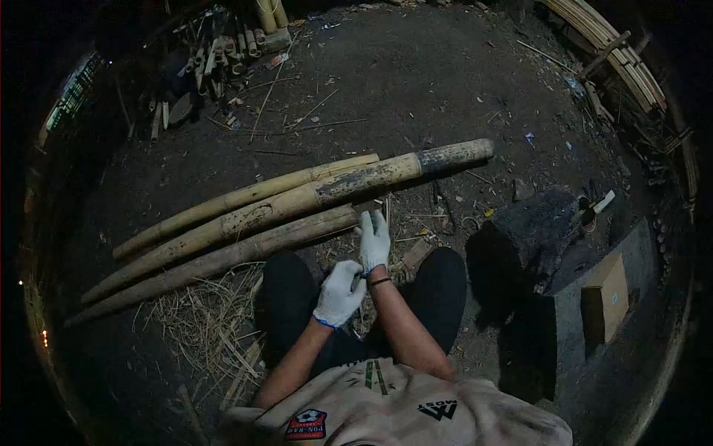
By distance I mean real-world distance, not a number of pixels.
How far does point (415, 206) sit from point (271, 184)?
0.56 metres

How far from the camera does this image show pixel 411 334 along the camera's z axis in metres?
0.39

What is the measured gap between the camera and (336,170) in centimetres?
81.4

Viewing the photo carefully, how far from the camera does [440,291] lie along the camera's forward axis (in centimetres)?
95.8

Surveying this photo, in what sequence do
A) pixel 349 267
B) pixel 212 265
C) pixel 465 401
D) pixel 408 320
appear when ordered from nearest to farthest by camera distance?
pixel 465 401
pixel 408 320
pixel 349 267
pixel 212 265

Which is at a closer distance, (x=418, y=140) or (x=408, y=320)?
(x=408, y=320)

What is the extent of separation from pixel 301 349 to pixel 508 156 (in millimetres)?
1104

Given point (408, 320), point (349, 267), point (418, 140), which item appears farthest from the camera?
point (418, 140)

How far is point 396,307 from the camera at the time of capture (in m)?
0.43

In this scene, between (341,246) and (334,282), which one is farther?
(341,246)

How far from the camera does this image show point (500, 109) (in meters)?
0.91

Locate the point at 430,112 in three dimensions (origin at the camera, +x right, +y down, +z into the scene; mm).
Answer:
(307, -535, 910)

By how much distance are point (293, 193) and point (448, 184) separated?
60.3cm

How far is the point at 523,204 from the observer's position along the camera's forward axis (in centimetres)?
69.9

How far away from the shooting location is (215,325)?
72.5cm

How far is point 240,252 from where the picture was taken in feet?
2.46

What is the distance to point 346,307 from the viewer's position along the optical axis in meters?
0.45

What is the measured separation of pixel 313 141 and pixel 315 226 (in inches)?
15.70

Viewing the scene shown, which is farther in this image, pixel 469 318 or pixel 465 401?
pixel 469 318

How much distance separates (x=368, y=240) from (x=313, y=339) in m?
0.25

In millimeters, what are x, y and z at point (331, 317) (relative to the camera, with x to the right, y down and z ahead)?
(-63, 179, 444)

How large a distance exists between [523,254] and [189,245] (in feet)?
3.96

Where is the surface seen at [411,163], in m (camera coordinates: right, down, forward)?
(0.175, -0.238, 0.779)
